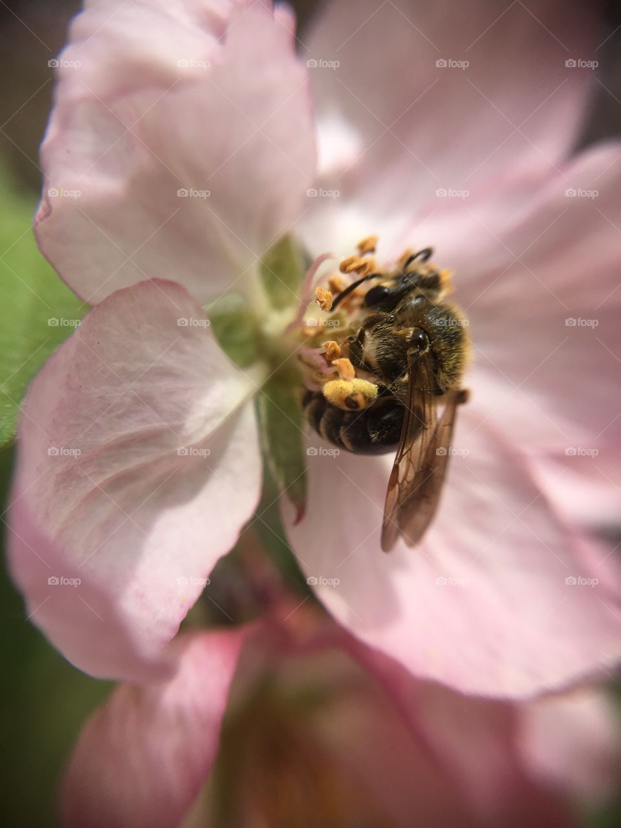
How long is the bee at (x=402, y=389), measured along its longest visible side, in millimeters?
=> 13 mm
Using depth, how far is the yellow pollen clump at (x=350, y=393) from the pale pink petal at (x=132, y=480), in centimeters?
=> 1.0 cm
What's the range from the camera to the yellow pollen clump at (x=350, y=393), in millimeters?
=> 56 mm
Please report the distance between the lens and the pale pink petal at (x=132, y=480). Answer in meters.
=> 0.054 m
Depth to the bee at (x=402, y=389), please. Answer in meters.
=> 0.055 m
